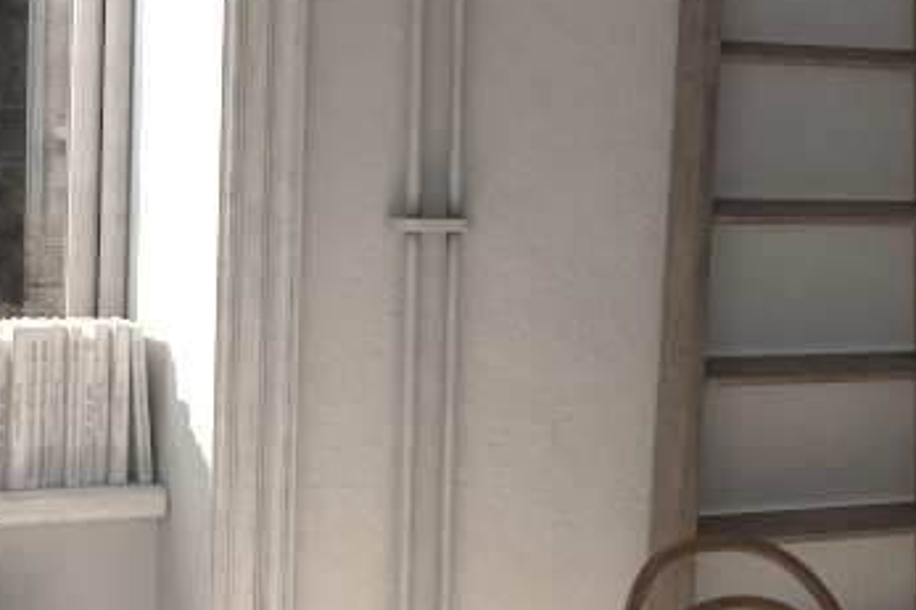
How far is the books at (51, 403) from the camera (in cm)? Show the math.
Edge pixels: (50, 321), (48, 487)
Real span ≈ 25.7 cm
Apparent span = √((50 - 48)² + (487 - 321)²) = 166 px
Focal length ≈ 2340 px
Distance = focal length × real span / apparent span = 2340 × 25.7 / 166 = 362.3 cm
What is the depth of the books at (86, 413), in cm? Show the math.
Edge pixels: (89, 320), (88, 486)
Real span ≈ 25.8 cm
Apparent span = √((89 - 88)² + (486 - 320)²) = 166 px
Distance = focal length × real span / apparent span = 2340 × 25.8 / 166 = 363.7 cm
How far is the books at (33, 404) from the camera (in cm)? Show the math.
Edge pixels: (34, 319), (29, 489)
Real span ≈ 26.2 cm
Apparent span = √((34 - 29)² + (489 - 319)²) = 170 px
Distance = focal length × real span / apparent span = 2340 × 26.2 / 170 = 360.6 cm
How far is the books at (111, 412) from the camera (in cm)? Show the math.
Edge pixels: (114, 319), (107, 484)
Real span ≈ 25.7 cm
Apparent span = √((114 - 107)² + (484 - 319)²) = 165 px
Distance = focal length × real span / apparent span = 2340 × 25.7 / 165 = 364.5 cm
